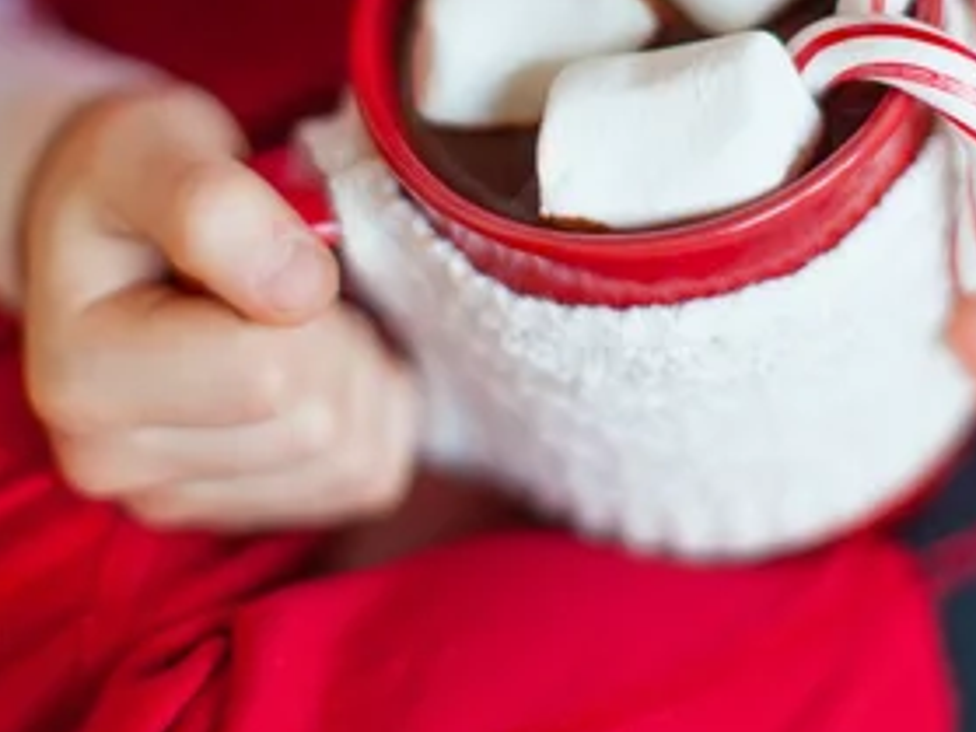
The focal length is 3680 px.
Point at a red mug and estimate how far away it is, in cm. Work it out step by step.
Position in the image: (655, 320)
Edge pixels: (355, 12), (900, 495)
Size in the image = sqrt((900 - 355)^2 + (495 - 12)^2) = 728 px
Physical size ≈ 10.8 cm
Distance from the camera = focal length * physical size / size in the image = 3680 * 10.8 / 728 = 54.6 cm
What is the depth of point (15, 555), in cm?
59.9
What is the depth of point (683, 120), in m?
0.51
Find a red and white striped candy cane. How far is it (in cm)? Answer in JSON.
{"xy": [956, 106], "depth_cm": 51.4}
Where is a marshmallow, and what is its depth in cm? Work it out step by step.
Position in the image: (673, 134)
Edge pixels: (540, 169), (809, 99)
Size in the image = sqrt((809 - 540)^2 + (169 - 99)^2) = 278 px
Physical size ≈ 3.9 cm
Distance from the camera = focal length * physical size / size in the image = 3680 * 3.9 / 278 = 51.6 cm
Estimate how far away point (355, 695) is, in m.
0.59
